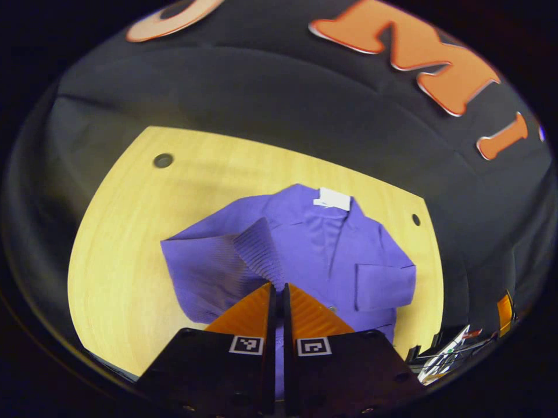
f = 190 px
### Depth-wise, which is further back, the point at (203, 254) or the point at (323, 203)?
The point at (323, 203).

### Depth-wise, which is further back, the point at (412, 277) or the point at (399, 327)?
The point at (412, 277).

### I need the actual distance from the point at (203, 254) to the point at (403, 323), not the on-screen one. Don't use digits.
Five hundred thirty millimetres.

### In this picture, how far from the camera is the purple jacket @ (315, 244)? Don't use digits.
Three hundred eighty-five millimetres.

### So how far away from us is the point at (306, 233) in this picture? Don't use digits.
Three hundred ninety-six millimetres.

